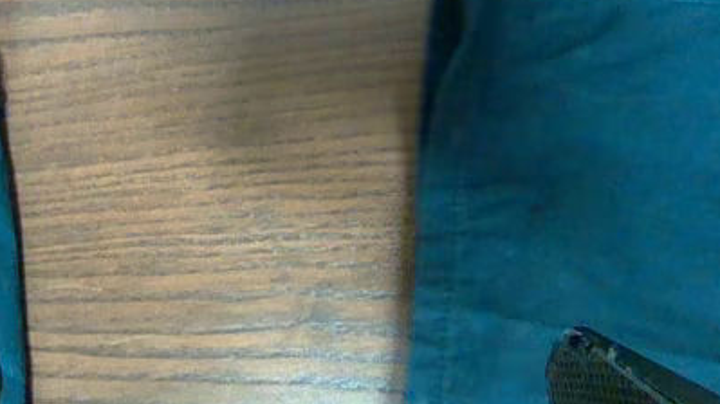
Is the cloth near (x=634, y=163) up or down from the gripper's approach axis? down
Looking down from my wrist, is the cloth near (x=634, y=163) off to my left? no
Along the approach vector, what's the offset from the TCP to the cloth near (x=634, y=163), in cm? 11.3 cm
